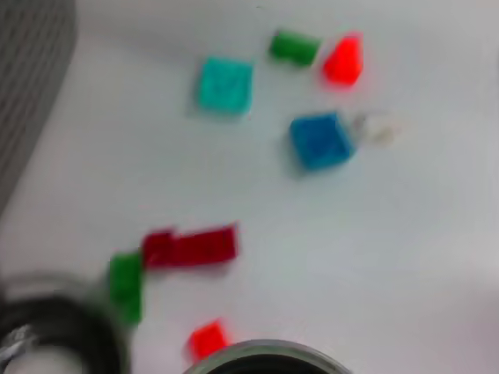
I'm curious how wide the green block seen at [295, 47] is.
19 mm

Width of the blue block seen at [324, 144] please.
34 mm

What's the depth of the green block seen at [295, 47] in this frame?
360 mm

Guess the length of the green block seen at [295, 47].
31 mm

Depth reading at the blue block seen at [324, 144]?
324 mm

